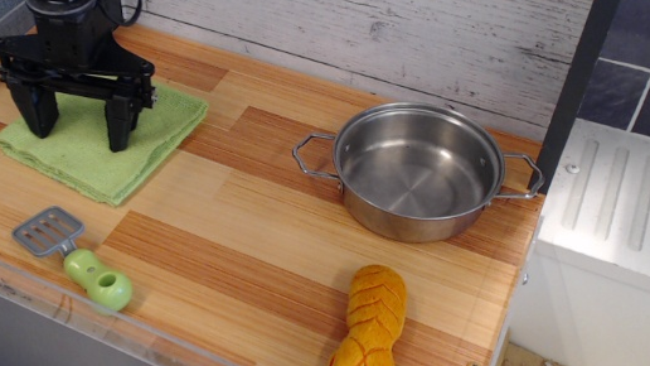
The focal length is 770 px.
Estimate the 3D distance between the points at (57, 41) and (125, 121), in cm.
6.4
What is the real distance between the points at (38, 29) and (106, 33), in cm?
4.8
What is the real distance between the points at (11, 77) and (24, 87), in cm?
1.0
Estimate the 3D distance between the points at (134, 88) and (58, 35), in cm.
5.6
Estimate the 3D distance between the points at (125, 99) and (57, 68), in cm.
4.4
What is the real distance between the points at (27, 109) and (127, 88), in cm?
7.2
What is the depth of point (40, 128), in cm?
50.3
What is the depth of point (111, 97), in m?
0.47
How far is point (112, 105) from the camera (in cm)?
46.9
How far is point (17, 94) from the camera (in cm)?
48.1
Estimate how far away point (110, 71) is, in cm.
45.9
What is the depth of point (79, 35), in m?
0.44
